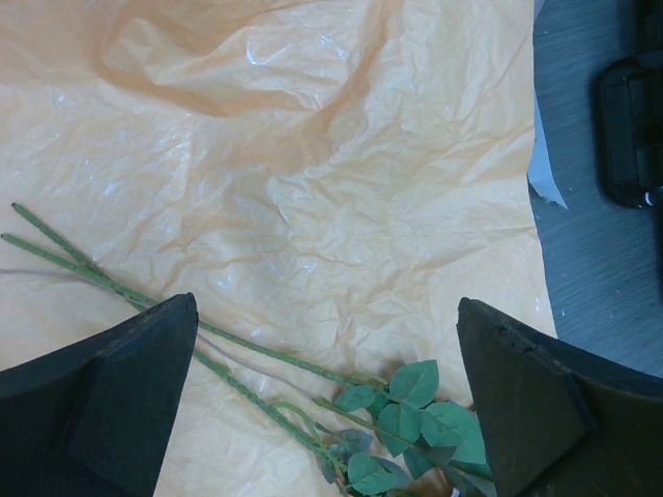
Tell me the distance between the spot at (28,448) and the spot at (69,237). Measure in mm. 286
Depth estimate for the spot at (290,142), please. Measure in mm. 328
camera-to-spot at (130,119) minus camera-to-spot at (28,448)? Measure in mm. 259
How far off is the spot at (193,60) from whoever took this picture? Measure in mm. 299
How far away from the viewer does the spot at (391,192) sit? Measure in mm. 346
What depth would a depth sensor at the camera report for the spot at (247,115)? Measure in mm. 331
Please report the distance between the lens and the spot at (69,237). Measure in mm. 314
